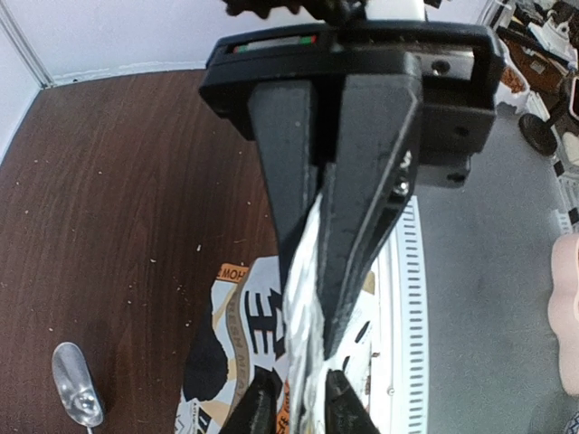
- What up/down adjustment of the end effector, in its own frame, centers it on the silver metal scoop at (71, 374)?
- 7.6 inches down
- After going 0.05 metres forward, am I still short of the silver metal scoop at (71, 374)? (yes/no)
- yes
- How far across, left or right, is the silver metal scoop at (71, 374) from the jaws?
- 11.1 inches left
